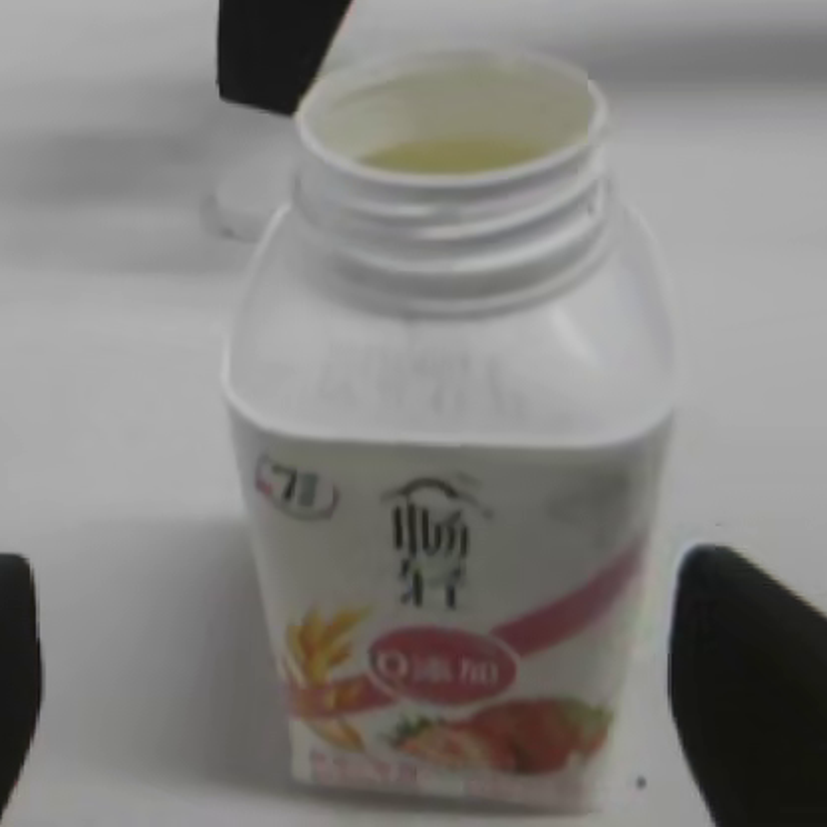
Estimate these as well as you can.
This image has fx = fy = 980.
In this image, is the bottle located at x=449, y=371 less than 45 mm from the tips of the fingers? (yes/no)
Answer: yes
